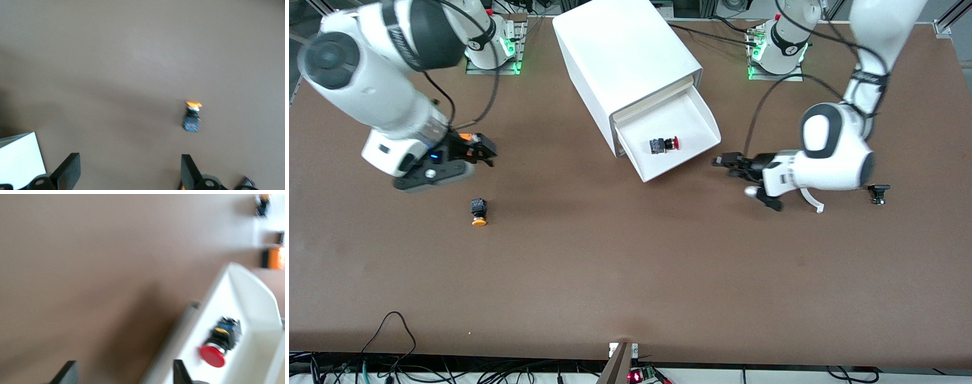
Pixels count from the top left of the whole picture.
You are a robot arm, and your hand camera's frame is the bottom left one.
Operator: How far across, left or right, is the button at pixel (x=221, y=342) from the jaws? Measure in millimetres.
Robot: 135 millimetres to the right
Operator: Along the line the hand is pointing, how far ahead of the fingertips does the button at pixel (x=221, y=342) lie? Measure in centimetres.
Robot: 12.2 centimetres
